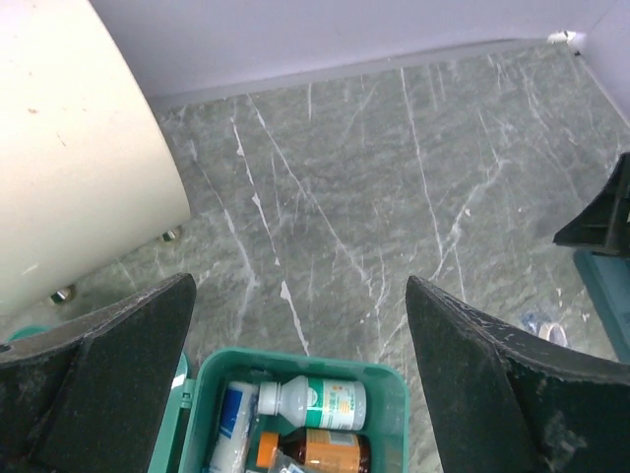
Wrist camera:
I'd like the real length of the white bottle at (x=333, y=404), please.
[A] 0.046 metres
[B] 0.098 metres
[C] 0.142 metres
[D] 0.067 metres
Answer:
B
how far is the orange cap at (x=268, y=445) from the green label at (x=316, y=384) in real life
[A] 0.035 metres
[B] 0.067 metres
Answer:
B
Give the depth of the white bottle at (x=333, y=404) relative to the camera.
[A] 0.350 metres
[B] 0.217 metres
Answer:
A
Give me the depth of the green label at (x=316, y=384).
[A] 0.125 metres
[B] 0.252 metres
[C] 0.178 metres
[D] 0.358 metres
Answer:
D
